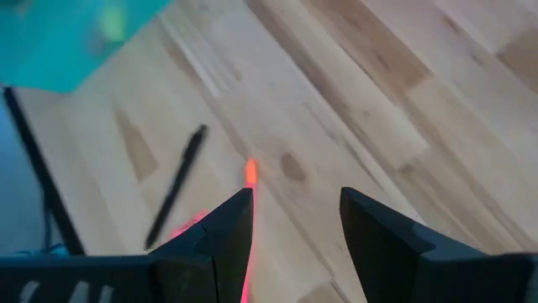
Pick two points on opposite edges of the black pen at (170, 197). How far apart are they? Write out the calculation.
Physical span ~ 14.2 cm
Edges: (148, 248), (202, 126)
Span in the image = sqrt((202 - 148)**2 + (248 - 126)**2) = 133 px
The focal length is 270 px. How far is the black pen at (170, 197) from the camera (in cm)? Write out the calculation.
Depth = focal length * physical span / span in the image = 270 * 14.2 / 133 = 28.8 cm
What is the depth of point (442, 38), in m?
0.242
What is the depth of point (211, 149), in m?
0.284
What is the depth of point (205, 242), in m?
0.063
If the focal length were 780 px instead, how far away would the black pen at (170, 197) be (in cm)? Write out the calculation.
Depth = focal length * physical span / span in the image = 780 * 14.2 / 133 = 83.3 cm
